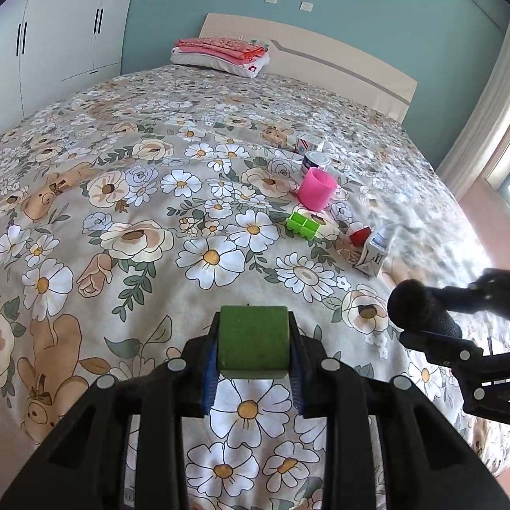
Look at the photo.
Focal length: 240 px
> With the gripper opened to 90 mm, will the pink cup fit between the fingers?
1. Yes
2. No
1.
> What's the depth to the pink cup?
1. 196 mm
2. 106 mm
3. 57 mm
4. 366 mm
4.
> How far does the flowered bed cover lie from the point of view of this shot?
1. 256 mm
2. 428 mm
1.
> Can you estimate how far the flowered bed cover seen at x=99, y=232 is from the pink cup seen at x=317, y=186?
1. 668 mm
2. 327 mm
2.
